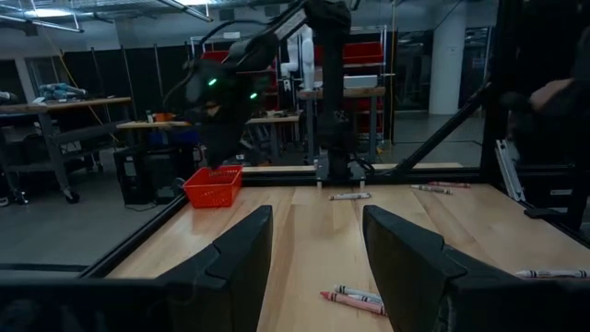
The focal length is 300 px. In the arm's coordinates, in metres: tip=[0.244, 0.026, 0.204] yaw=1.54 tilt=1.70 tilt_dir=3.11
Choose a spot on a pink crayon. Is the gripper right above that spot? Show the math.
Pink crayon: pixel (333, 296)
Going straight down, the gripper lands: below the image
Offset right in the image ≈ 0.022 m
Offset up in the image ≈ 0.228 m
Image right, in the arm's axes = (cos(yaw), sin(yaw)) = (cos(1.54), sin(1.54)) = (0.031, 1.000)
Image up, in the arm's axes = (-sin(yaw), cos(yaw)) = (-1.000, 0.031)
Move = offset right × image right + offset up × image up = 0.022 × (0.031, 1.000) + 0.228 × (-1.000, 0.031) = (-0.227, 0.029) m
New position = tip + move = (0.244, 0.026) + (-0.227, 0.029) = (0.017, 0.055) m
Length of the move = √((-0.227)² + 0.029²) = 0.229 m
Lined up (within 0.02 m)? 0.229 ≥ 0.02, so no
